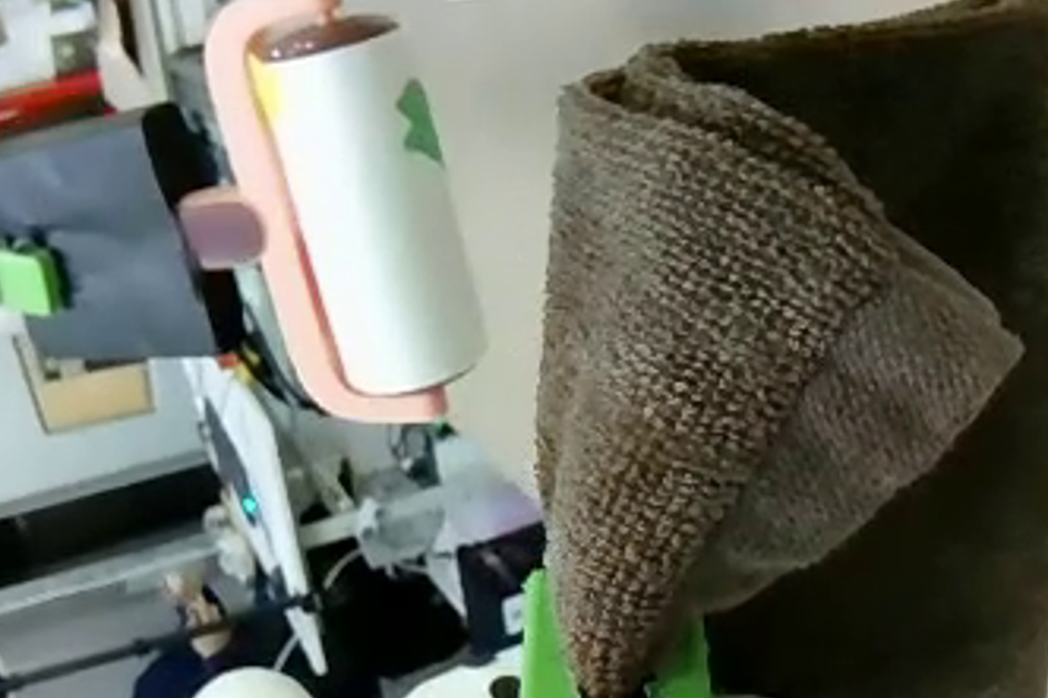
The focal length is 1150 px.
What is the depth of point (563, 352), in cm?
12.7
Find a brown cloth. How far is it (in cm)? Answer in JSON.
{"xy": [806, 390], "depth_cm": 11.1}
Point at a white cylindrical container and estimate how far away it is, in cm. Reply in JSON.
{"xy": [336, 83], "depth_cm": 31.2}
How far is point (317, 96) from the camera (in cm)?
31.3
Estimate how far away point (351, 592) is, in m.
2.324
